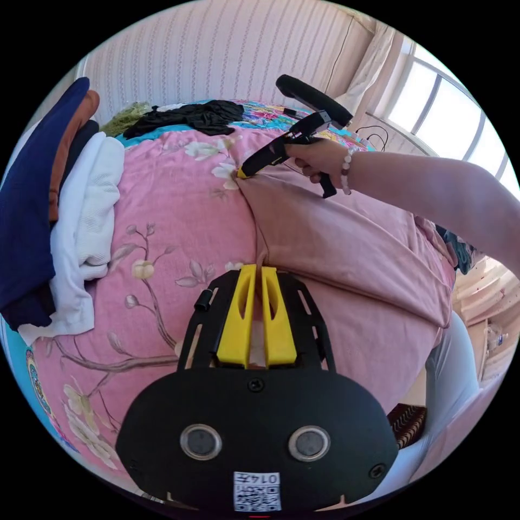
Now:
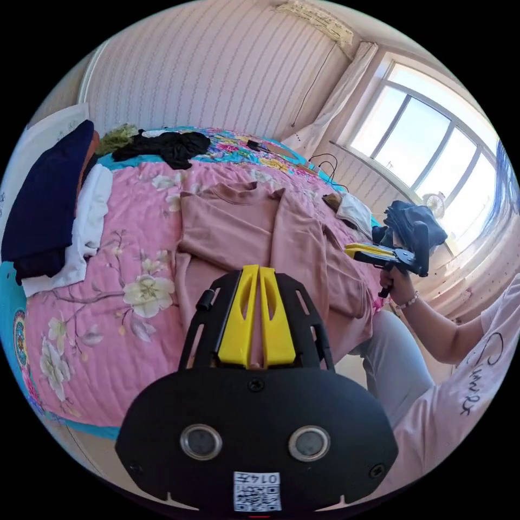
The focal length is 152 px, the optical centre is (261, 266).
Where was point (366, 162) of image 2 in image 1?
[409, 138]
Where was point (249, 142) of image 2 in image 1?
[286, 111]
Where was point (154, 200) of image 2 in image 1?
[193, 173]
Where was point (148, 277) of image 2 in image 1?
hidden
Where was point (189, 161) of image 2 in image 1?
[229, 126]
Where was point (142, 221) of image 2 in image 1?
[182, 207]
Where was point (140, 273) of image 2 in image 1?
hidden
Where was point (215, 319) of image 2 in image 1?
on the gripper
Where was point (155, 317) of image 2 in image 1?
hidden
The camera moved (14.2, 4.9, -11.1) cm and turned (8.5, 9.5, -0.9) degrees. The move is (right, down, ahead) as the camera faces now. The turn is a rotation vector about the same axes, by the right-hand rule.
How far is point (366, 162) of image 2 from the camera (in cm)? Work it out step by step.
Match in image 1: (409, 138)
Lens distortion: too large to triangulate
Depth by eye ≈ 118.4 cm
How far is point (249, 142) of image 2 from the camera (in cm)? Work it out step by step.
Match in image 1: (286, 111)
Lens distortion: too large to triangulate
Depth by eye ≈ 93.7 cm
